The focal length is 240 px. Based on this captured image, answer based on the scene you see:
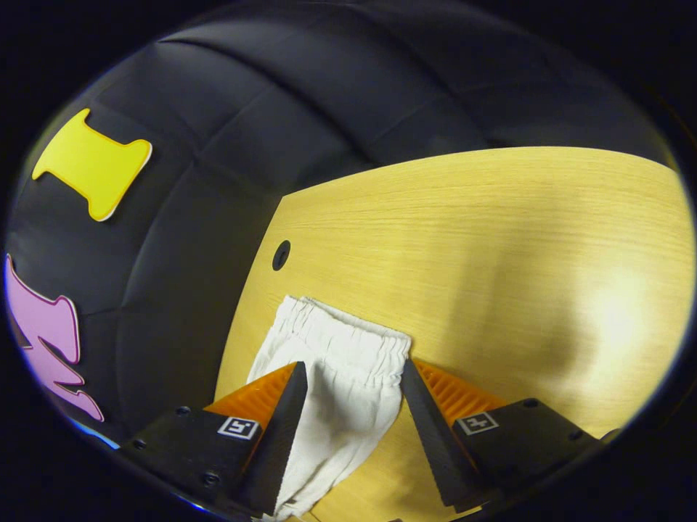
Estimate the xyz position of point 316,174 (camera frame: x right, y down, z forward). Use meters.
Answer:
(-0.081, -0.250, 0.549)

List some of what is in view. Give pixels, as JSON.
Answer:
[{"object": "gathered waist", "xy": [351, 348]}]

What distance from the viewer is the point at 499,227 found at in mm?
132

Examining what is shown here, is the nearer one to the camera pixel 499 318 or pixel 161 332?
pixel 499 318

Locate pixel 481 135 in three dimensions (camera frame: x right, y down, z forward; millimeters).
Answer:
(276, -298, 356)

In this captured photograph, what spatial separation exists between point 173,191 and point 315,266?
350 millimetres

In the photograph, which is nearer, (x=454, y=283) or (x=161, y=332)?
(x=454, y=283)

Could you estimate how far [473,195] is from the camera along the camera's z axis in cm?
15.6

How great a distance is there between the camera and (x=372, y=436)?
0.12 meters

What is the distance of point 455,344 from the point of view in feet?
0.40

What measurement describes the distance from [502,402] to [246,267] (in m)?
0.51

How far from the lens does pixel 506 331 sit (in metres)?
0.10

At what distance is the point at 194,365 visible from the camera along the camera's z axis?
383 millimetres

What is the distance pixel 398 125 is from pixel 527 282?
476mm

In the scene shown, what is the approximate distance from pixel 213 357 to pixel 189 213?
354 millimetres

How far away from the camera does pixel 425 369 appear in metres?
0.12

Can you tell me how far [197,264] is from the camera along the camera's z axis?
0.41m
